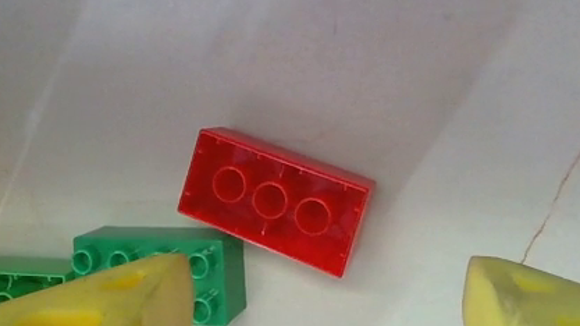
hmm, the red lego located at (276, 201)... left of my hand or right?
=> left
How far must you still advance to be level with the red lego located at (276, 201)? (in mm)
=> 85
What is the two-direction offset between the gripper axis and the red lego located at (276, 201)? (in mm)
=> left 18, down 50
